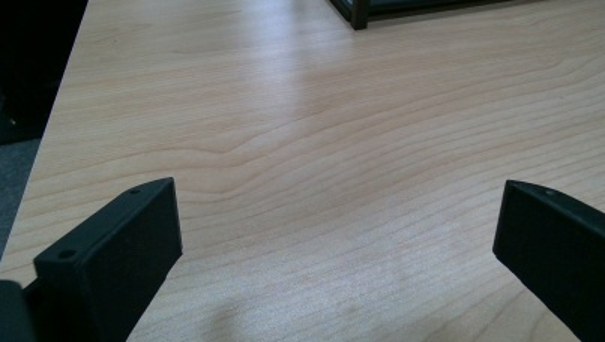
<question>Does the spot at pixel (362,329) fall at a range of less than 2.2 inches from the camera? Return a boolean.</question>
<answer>False</answer>
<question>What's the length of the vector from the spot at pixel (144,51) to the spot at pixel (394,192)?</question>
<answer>7.9 inches.</answer>
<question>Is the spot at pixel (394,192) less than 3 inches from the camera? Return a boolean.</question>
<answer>False</answer>
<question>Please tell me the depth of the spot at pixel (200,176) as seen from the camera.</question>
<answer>6.1 inches.</answer>
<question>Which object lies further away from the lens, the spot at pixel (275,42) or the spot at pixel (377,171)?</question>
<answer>The spot at pixel (275,42).</answer>
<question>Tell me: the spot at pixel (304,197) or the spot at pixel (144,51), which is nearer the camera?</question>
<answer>The spot at pixel (304,197).</answer>
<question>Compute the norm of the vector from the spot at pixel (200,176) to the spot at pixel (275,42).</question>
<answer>5.0 inches.</answer>
